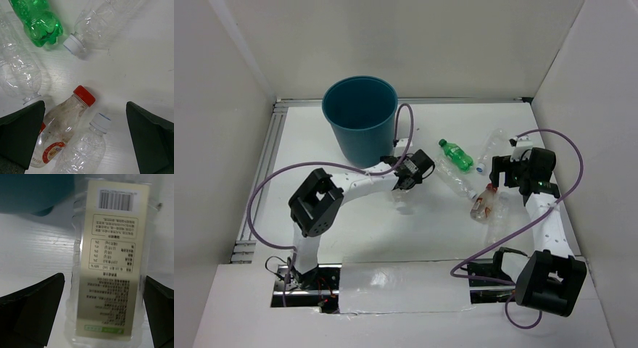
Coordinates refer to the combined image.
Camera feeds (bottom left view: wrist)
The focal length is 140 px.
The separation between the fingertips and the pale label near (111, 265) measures 4.5 cm.
